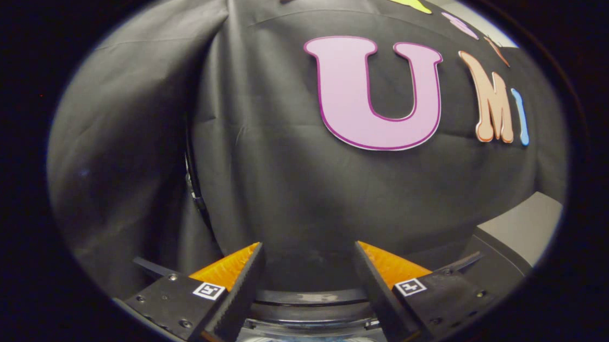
What's the depth to the black cloth wall at pixel (264, 151)?
[A] 607 millimetres
[B] 366 millimetres

B

please estimate depth for point (350, 163)
[A] 194 millimetres
[B] 352 millimetres

B

Estimate the distance from the camera to point (319, 149).
[A] 101 millimetres
[B] 355 millimetres
[C] 189 millimetres
[D] 666 millimetres

B

Would you say point (356, 137) is behind point (309, 227), depth-wise, from the camera's view?
[A] No
[B] Yes

A

